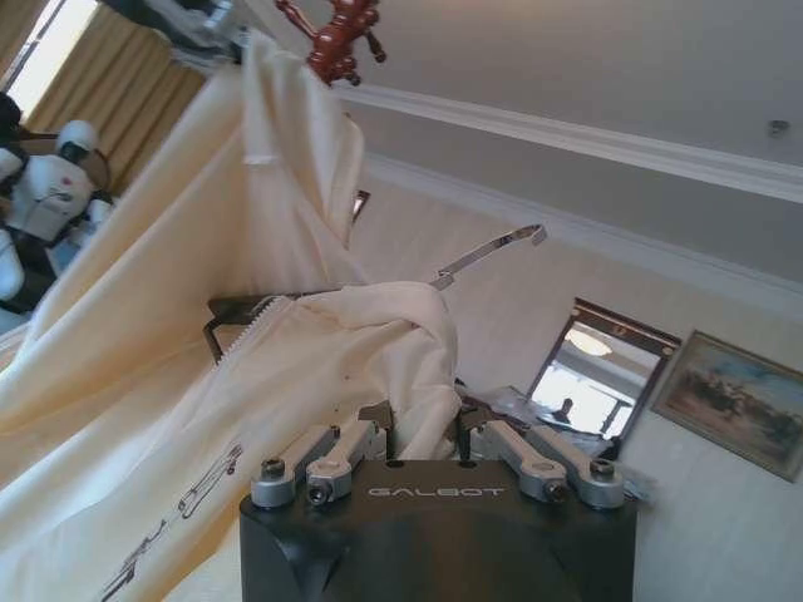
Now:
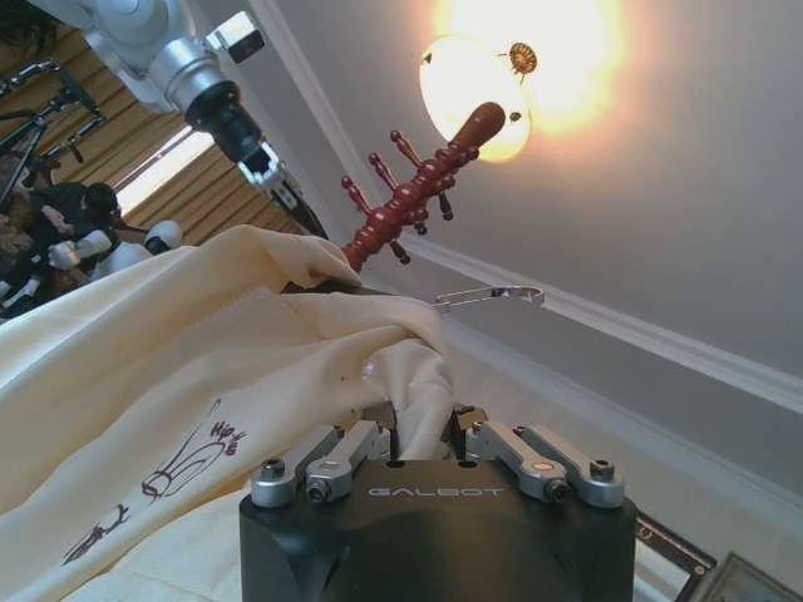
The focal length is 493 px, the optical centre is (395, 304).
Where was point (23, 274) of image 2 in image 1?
out of view
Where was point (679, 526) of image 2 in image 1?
[649, 317]
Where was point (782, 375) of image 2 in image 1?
[741, 159]
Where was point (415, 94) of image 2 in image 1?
out of view
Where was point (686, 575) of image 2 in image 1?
[657, 357]
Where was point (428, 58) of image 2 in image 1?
out of view
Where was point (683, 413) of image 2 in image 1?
[648, 214]
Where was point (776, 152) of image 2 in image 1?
out of view
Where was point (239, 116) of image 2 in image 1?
out of view
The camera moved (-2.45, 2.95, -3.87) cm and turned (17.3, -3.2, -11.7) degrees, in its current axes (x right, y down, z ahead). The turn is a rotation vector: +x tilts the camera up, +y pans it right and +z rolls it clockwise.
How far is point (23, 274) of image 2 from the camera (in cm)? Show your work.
In image 1: out of view, so can't triangulate
Estimated depth ≈ 315.9 cm
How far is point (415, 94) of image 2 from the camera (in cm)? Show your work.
In image 1: out of view, so can't triangulate
Estimated depth ≈ 287.5 cm
